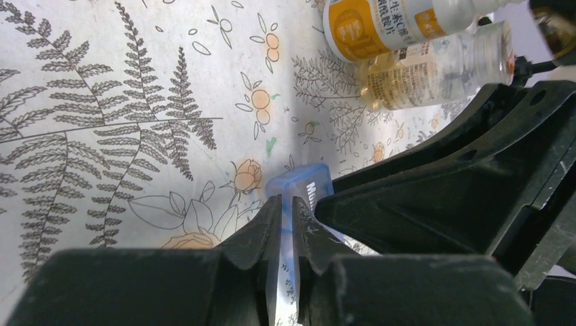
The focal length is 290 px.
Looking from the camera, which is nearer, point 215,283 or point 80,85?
point 215,283

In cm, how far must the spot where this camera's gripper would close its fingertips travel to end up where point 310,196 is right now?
1.8

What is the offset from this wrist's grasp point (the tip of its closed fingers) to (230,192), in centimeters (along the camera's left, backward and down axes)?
(2.8, -0.3, -0.5)

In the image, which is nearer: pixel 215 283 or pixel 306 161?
pixel 215 283

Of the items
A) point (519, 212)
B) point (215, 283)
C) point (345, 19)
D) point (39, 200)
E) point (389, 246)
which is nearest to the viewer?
point (215, 283)

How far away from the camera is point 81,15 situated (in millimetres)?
108

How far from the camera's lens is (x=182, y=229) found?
135mm

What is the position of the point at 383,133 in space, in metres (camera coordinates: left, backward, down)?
(-0.085, -0.262, -0.029)

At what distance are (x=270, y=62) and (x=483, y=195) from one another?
130 millimetres

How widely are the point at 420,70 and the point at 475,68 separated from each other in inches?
1.23

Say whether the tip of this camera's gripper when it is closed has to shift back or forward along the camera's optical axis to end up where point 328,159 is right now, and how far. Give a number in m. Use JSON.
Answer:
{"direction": "forward", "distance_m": 0.059}

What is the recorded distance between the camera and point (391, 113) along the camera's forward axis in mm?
273

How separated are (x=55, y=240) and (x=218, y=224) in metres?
0.065

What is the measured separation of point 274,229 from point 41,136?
8.9cm

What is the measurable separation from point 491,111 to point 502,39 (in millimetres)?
47

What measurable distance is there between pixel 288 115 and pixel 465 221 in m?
0.111

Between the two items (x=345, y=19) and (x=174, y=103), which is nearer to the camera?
(x=174, y=103)

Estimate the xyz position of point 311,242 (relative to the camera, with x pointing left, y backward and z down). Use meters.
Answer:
(-0.007, -0.087, 0.023)

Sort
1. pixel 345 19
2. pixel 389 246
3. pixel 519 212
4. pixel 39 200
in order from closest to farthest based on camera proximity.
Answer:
pixel 39 200
pixel 519 212
pixel 389 246
pixel 345 19

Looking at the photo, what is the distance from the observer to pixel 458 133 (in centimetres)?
16.0

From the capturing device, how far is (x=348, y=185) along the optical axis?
0.181m

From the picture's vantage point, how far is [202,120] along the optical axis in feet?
0.464

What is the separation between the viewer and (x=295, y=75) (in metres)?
0.185

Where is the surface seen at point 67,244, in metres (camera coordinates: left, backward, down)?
(0.081, -0.105, 0.028)

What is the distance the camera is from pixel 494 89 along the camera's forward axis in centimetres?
15.5

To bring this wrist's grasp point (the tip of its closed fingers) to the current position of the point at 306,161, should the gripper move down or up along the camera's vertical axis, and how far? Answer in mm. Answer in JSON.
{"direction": "up", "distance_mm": 22}

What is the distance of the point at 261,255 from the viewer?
8.1 centimetres
